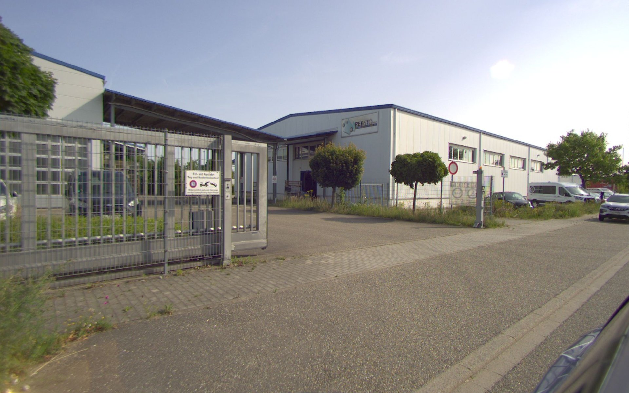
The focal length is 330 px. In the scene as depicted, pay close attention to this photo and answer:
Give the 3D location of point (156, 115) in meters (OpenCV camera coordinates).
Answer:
(-9.75, -4.70, 20.62)

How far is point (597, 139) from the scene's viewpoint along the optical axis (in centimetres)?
3051

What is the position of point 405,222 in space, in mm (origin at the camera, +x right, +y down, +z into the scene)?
(3976, 1223, 13662)

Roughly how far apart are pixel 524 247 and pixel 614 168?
31890mm

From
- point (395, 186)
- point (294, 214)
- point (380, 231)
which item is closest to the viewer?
point (380, 231)

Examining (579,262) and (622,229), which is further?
(622,229)

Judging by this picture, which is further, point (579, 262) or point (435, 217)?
point (435, 217)

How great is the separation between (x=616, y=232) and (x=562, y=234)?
320 centimetres

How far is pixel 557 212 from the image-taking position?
18.4 m

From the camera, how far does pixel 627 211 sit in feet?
55.0

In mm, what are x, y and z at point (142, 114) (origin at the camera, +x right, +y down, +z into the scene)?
(-11299, -5086, 21943)

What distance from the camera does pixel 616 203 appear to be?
17227 mm

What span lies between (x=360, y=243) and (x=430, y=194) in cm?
2221

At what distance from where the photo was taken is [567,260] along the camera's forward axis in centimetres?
709

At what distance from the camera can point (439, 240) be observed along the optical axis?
919 centimetres

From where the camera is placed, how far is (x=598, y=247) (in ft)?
29.6

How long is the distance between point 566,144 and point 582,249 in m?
30.9

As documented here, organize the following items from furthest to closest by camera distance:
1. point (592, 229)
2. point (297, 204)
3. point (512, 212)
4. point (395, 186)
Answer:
point (395, 186), point (297, 204), point (512, 212), point (592, 229)

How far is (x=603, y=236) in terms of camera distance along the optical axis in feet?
36.3

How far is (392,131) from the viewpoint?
974 inches

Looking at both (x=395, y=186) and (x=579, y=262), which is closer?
(x=579, y=262)

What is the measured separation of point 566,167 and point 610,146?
4.74m

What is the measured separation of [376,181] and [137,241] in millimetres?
22284
